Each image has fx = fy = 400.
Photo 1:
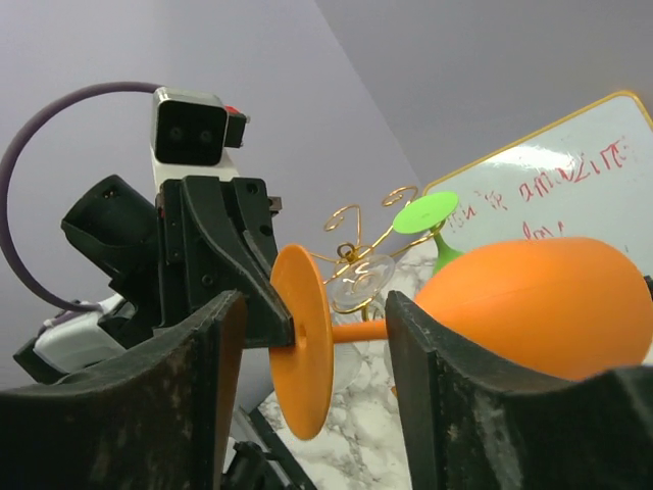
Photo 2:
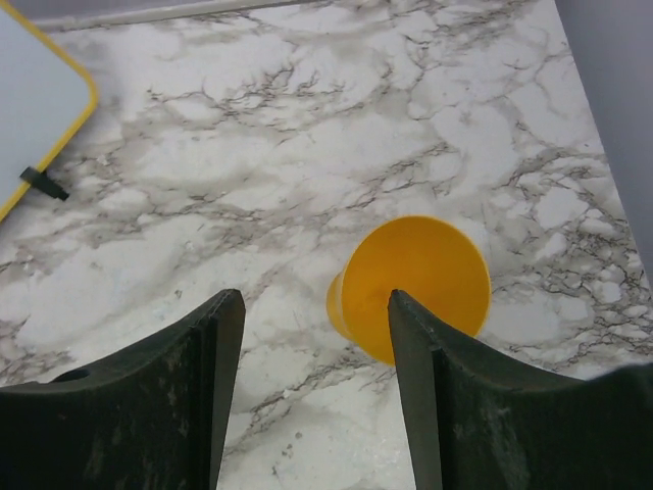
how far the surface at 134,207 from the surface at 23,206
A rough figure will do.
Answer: About 10 centimetres.
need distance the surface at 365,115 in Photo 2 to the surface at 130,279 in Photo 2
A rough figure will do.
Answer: 28 centimetres
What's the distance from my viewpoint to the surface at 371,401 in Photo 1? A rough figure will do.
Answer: 73 centimetres.
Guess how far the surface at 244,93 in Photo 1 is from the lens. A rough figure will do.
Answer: 87 centimetres from the camera.
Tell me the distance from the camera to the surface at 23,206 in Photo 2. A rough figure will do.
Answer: About 37 centimetres.
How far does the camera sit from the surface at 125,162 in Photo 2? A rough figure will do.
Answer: The camera is 38 centimetres from the surface at 125,162 in Photo 2.
